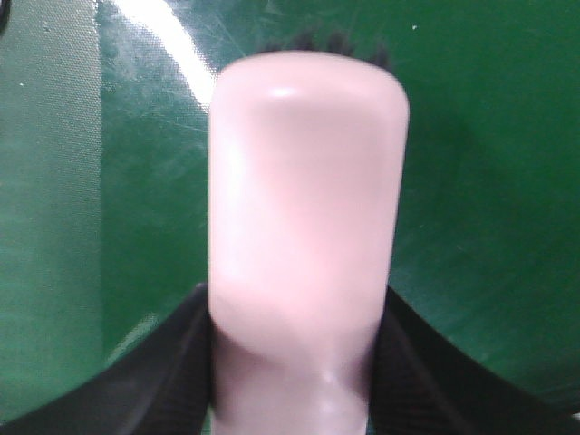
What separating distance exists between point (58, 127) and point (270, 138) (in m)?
0.173

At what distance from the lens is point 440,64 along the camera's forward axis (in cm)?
20.2

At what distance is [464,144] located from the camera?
0.211 m

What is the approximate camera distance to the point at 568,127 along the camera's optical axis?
0.673 ft

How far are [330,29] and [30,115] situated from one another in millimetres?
151

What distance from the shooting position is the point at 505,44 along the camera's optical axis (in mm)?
198

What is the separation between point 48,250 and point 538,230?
25.1cm

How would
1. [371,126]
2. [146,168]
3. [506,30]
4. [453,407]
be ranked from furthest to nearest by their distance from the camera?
[146,168] > [506,30] > [371,126] > [453,407]

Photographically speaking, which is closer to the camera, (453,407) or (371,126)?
(453,407)

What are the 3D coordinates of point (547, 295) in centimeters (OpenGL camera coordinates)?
(13.2, -4.7, -23.1)

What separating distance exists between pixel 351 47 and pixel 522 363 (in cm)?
18.9

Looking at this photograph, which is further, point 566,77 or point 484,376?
point 566,77

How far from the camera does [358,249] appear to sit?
0.098 metres

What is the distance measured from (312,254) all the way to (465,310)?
0.557 feet

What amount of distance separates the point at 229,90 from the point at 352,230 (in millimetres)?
40

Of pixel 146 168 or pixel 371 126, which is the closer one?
pixel 371 126

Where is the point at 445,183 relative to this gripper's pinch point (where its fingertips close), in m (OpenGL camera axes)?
(0.075, 0.040, -0.096)

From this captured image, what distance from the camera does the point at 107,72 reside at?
214 millimetres

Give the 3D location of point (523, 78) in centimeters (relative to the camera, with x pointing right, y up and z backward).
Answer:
(10.4, 5.6, -20.1)

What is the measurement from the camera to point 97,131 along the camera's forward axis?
0.728ft

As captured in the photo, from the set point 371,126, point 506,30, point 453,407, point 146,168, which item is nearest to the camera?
point 453,407

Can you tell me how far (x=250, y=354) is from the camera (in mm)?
81

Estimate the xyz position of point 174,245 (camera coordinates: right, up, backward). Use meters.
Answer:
(-0.060, -0.022, -0.235)

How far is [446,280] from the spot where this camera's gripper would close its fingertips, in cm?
13.7

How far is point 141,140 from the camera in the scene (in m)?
0.221

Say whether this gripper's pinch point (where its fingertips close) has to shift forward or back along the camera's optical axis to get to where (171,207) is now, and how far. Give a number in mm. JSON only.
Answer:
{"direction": "forward", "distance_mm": 109}

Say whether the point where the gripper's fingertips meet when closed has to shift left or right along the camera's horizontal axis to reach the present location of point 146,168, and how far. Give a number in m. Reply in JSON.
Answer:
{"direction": "left", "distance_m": 0.071}
